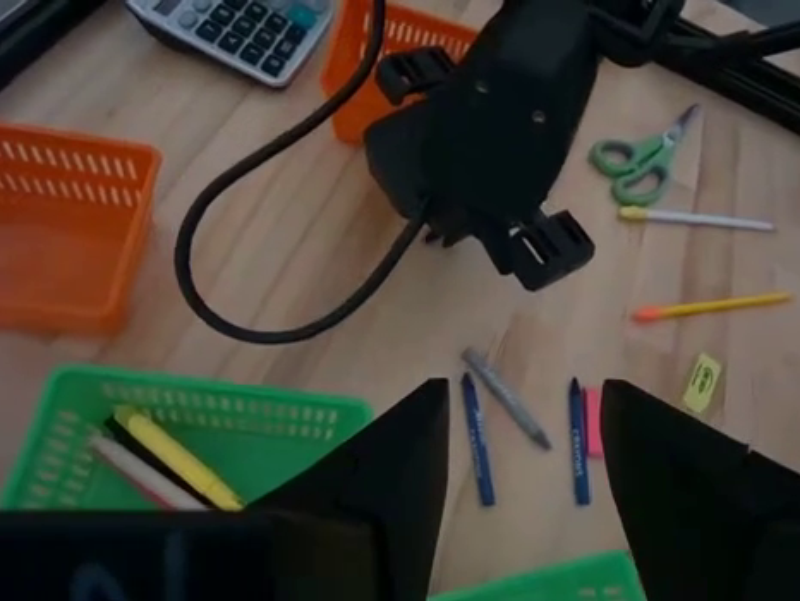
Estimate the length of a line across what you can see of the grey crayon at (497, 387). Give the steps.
Actual size ≈ 8.9 cm
Edge pixels: (465, 349), (550, 448)
Size in pixels = √((550 - 465)² + (448 - 349)²) = 130 px
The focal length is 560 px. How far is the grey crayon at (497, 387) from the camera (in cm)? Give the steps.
Distance = focal length × actual size / size in pixels = 560 × 8.9 / 130 = 38.3 cm
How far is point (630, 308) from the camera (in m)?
0.46
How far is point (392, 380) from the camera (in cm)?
36.9
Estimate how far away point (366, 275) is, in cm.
39.8
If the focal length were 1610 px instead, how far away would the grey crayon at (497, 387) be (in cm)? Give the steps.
Distance = focal length × actual size / size in pixels = 1610 × 8.9 / 130 = 110.2 cm
